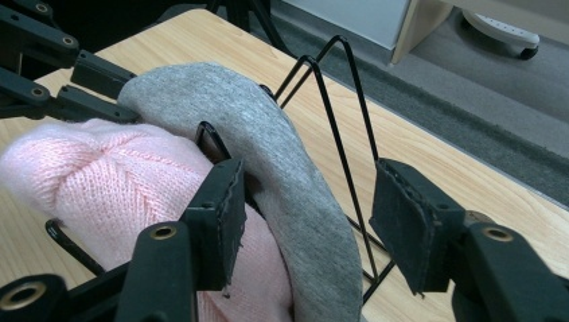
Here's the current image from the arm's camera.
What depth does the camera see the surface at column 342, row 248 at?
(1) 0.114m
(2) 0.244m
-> (1)
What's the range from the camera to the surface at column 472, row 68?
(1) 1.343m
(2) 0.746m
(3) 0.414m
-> (1)
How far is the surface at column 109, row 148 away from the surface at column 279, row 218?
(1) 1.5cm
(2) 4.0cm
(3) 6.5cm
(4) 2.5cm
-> (3)
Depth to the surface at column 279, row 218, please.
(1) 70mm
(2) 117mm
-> (2)
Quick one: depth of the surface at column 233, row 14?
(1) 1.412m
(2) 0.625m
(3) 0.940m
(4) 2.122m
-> (1)
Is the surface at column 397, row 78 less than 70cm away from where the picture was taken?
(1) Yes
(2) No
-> (2)
